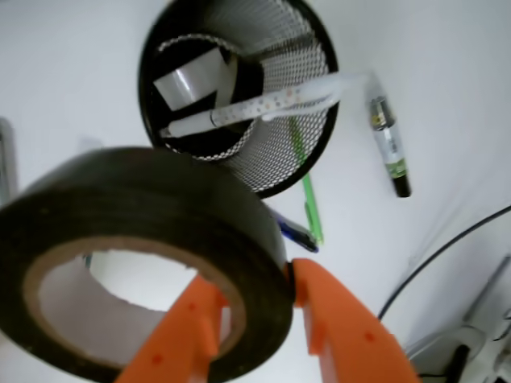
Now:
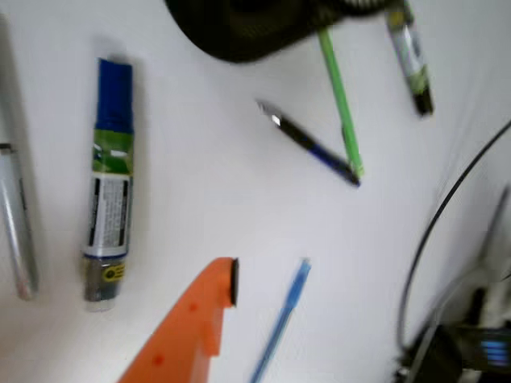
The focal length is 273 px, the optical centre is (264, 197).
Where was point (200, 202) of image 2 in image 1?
[157, 261]
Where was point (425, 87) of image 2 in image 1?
[402, 174]
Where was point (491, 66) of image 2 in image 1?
[501, 149]
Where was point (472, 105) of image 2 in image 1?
[470, 186]
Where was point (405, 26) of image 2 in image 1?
[386, 128]
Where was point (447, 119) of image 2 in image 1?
[435, 199]
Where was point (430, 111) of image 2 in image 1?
[408, 193]
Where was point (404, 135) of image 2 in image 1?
[378, 213]
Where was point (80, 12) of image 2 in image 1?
[73, 121]
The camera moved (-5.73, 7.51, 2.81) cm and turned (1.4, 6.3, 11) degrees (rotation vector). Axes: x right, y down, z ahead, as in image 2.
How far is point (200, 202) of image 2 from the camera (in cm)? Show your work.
Match in image 1: (157, 261)
Lens distortion: small
Corrected for the turn = (157, 261) rotated by (-1.4, -6.3, -11) degrees = (136, 295)
Parallax in y = 295 - 202 = 93 px
Pixels from centre = 295 - 197 = 98 px
Depth = (focal length · move down - pixels from centre · move ahead) / parallax = (273 · 7.51 - 98 · 2.81) / 93 = (2050.23 - 275.38) / 93 = 1774.85 / 93 = 19.1 cm
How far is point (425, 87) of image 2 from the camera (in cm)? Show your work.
Match in image 1: (402, 174)
Lens distortion: small
Corrected for the turn = (402, 174) rotated by (-1.4, -6.3, -11) degrees = (360, 160)
Parallax in y = 160 - 87 = 73 px
Pixels from centre = 160 - 197 = -37 px
Depth = (focal length · move down - pixels from centre · move ahead) / parallax = (273 · 7.51 - (-37) · 2.81) / 73 = (2050.23 - (-103.97)) / 73 = 2154.2 / 73 = 29.5 cm
